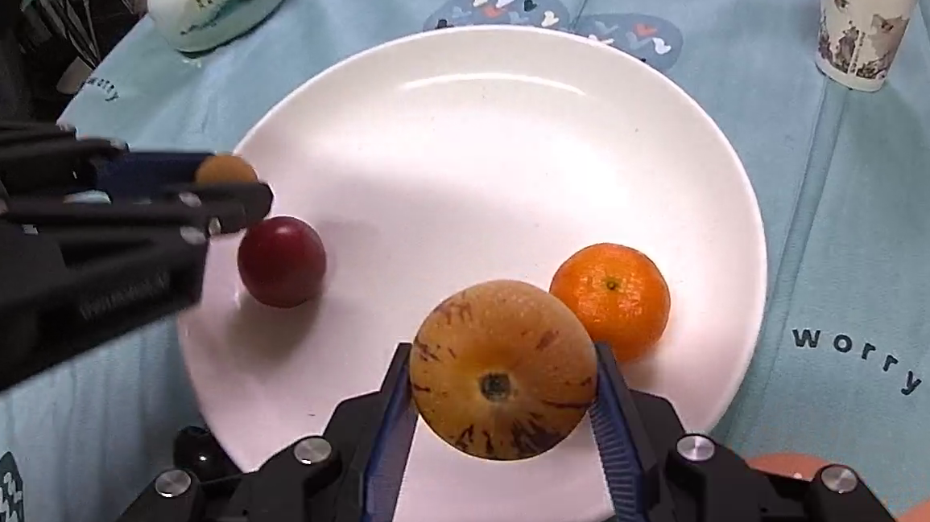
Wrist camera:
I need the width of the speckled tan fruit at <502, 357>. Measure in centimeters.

4 cm

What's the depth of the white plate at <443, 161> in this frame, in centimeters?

25 cm

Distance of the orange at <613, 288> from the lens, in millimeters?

164 mm

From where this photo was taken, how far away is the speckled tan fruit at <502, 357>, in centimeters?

10 cm

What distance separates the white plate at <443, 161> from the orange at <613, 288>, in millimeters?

119 mm

